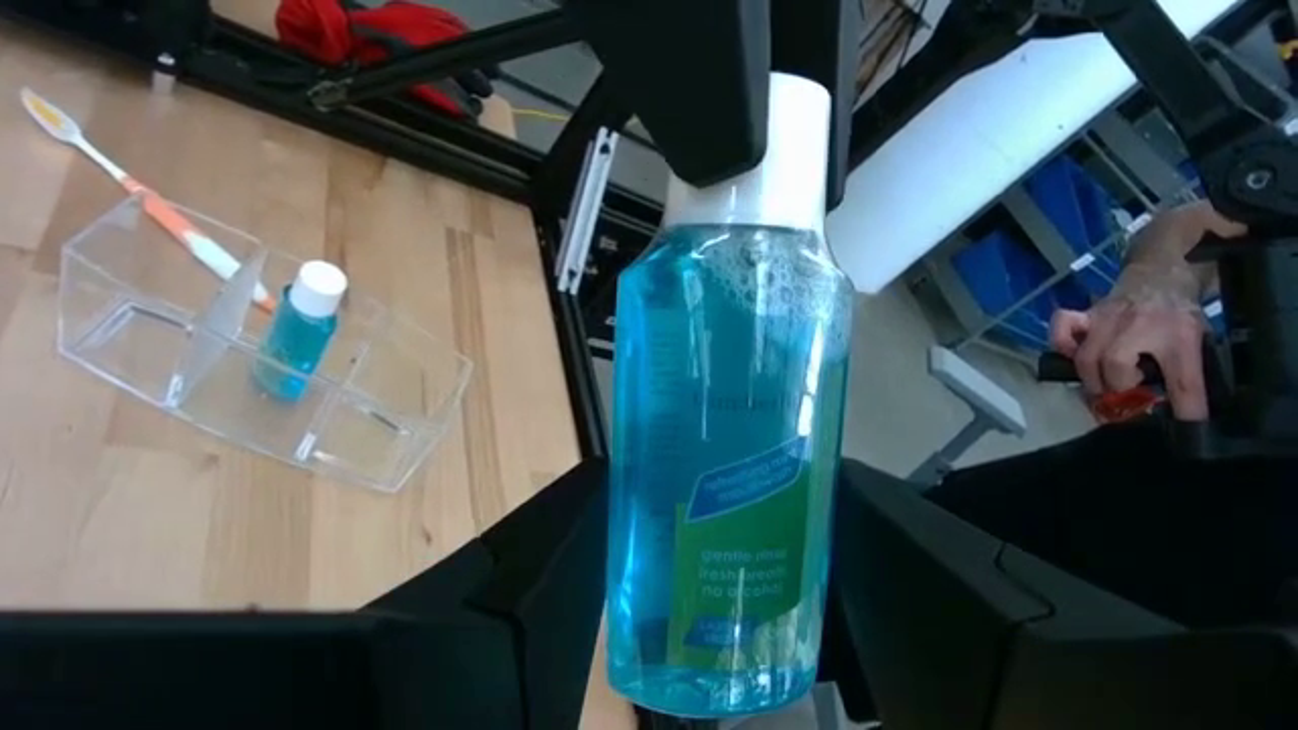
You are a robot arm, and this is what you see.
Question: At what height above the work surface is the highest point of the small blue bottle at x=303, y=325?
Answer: Around 9.5cm

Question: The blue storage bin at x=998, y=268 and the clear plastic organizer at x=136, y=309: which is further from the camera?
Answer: The blue storage bin

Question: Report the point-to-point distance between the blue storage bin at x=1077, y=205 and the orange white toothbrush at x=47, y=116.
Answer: Around 389.2cm

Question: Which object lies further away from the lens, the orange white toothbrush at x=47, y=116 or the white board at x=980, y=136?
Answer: The white board

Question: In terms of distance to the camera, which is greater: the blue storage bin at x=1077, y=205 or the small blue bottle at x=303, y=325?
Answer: The blue storage bin

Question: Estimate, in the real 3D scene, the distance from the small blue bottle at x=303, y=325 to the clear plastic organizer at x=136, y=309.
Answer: Around 10.9cm

